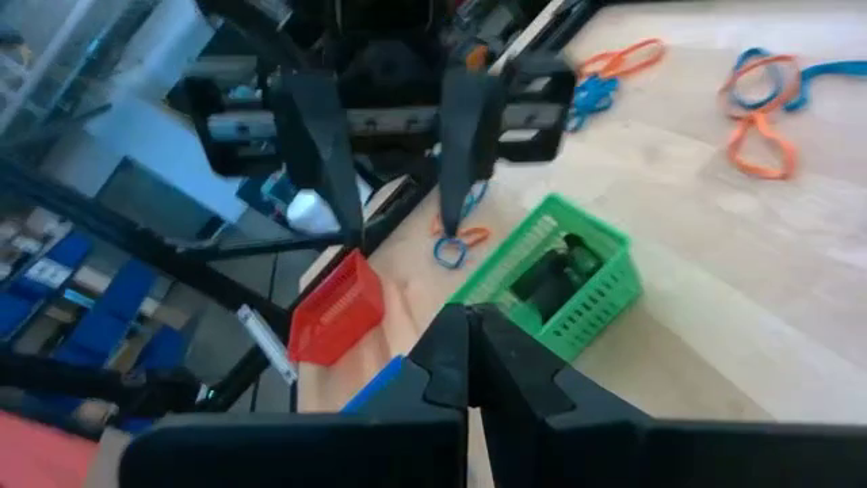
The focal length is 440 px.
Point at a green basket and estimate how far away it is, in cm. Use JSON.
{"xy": [610, 292], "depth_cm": 31.3}
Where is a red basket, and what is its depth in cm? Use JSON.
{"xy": [320, 338], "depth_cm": 58.1}
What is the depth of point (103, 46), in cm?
385.2
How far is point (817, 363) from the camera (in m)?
0.234
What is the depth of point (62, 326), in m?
3.209
